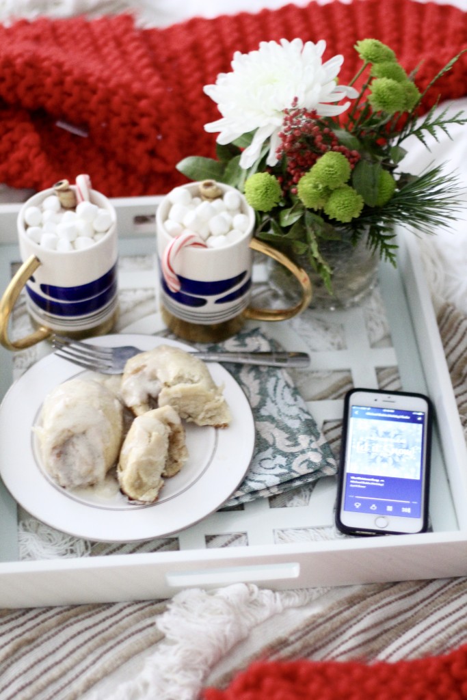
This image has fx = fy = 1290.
Question: What's the overall length of the tray handle cutout at x=234, y=575? Use metres.
Answer: 0.093

Question: Could you tell me whether the silver fork would fit into a gap 0.06 m wide? (Y/N)
Answer: Y.

Question: Before I do anything, I need to know how wide the black phone case is. Use metres.
Answer: 0.064

